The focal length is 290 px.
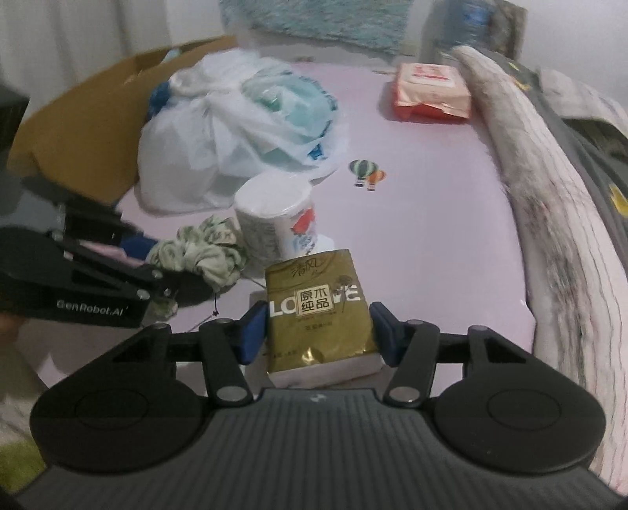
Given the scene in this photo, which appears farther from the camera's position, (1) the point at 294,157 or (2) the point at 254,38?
(2) the point at 254,38

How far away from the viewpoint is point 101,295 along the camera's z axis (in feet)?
0.377

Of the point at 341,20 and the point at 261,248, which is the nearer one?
the point at 261,248

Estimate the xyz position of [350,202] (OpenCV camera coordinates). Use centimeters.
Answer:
(3.0, -4.3, 26.4)

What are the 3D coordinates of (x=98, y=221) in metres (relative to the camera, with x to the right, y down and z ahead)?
(-0.159, -0.020, 0.171)

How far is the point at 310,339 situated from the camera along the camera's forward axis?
116 mm

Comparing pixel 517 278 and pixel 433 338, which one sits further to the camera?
pixel 517 278

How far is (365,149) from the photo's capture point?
13.01 inches

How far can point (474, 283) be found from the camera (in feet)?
0.603

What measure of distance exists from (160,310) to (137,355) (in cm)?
11.2

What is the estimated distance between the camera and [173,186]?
252mm

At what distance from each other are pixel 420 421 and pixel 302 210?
0.136 m

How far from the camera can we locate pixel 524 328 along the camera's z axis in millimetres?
152

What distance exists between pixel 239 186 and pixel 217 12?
6.781ft

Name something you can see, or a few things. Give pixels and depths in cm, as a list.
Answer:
- gold tissue pack (319, 314): 12.3 cm
- cardboard box (79, 137): 21.0 cm

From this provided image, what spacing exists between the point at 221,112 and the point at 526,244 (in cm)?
28.1

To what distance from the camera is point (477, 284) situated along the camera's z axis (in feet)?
0.600

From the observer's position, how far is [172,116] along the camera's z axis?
0.244 meters
